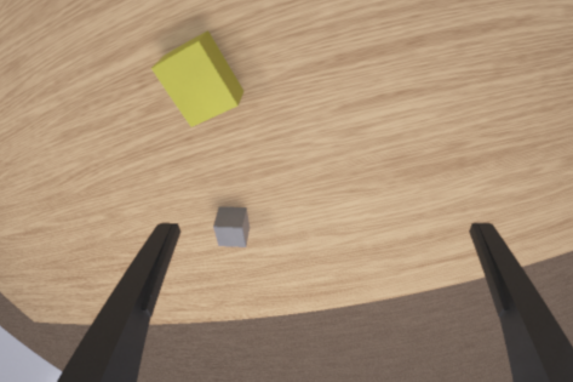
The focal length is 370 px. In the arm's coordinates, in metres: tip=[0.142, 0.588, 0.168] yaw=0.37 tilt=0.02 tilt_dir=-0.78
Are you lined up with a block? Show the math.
Block: at (199, 79)
Where the gripper would land: (323, 51)
Error right in the picture ~ -0.089 m
Error up in the picture ~ -0.008 m
Picture right, in the arm's axes = (cos(yaw), sin(yaw)) = (cos(0.37), sin(0.37)) = (0.932, 0.362)
Picture up, in the arm's axes = (-sin(yaw), cos(yaw)) = (-0.362, 0.932)
Move = error right * picture right + error up * picture up = -0.089 * (0.932, 0.362) + (-0.008) * (-0.362, 0.932) = (-0.080, -0.040) m
Target = tip + move = (0.142, 0.588) + (-0.080, -0.040) = (0.062, 0.548) m
Length of the move = sqrt((-0.080)**2 + (-0.040)**2) = 0.089 m
Lined up (within 0.02 m)? 0.089 >= 0.02, so no
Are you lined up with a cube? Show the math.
Cube: at (231, 227)
Where the gripper would land: (323, 51)
Error right in the picture ~ -0.086 m
Error up in the picture ~ -0.156 m
Picture right, in the arm's axes = (cos(yaw), sin(yaw)) = (cos(0.37), sin(0.37)) = (0.932, 0.362)
Picture up, in the arm's axes = (-sin(yaw), cos(yaw)) = (-0.362, 0.932)
Move = error right * picture right + error up * picture up = -0.086 * (0.932, 0.362) + (-0.156) * (-0.362, 0.932) = (-0.024, -0.177) m
Target = tip + move = (0.142, 0.588) + (-0.024, -0.177) = (0.118, 0.411) m
Length of the move = sqrt((-0.024)**2 + (-0.177)**2) = 0.179 m
Lined up (within 0.02 m)? 0.179 >= 0.02, so no
